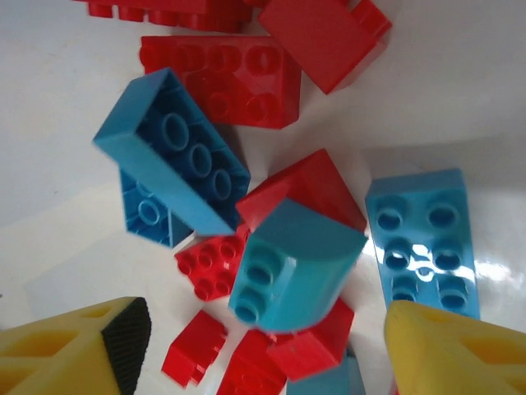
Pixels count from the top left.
Operator: Which horizontal direction in the frame leads the light blue brick located at (x=156, y=132) to the light blue lego located at (x=419, y=217)?
A. left B. right
Robot: B.
Operator: Considering only the image's vertical axis, to reach the light blue lego located at (x=419, y=217), which way does the light blue brick located at (x=156, y=132) need to move?
A. up B. down
Robot: B.
